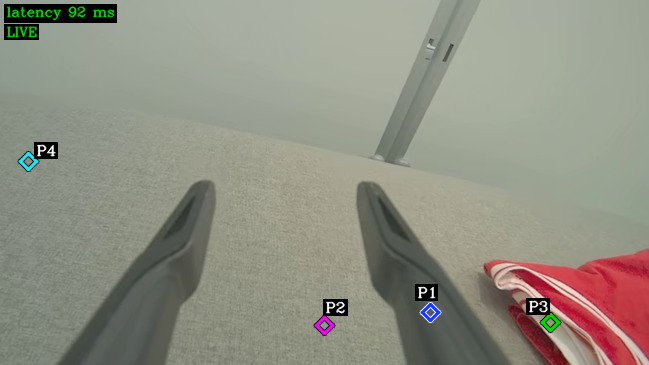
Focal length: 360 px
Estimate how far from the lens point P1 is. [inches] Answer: The distance from the camera to point P1 is 2.9 inches.
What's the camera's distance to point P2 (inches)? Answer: Along the camera's viewing axis, point P2 is 9.2 inches out.
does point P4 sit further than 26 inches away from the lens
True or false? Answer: false
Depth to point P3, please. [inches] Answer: The distance from the camera to point P3 is 10.9 inches.
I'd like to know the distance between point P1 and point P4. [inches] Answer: Measured in 3D, the distance from point P1 to point P4 is 13.3 inches.
